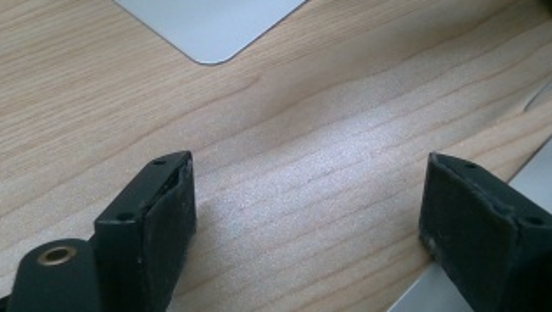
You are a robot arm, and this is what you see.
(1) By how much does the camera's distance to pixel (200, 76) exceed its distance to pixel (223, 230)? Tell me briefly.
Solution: The range offset of pixel (200, 76) beyond pixel (223, 230) is 28mm.
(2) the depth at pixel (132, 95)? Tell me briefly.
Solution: The z-distance from the camera to pixel (132, 95) is 129mm.
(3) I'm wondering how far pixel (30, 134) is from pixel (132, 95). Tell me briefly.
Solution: The vector from pixel (132, 95) to pixel (30, 134) has a length of 34mm.
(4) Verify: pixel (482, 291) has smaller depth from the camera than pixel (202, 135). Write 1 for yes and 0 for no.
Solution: 1
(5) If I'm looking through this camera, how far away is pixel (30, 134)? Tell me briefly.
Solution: The distance between the lens and pixel (30, 134) is 120mm.
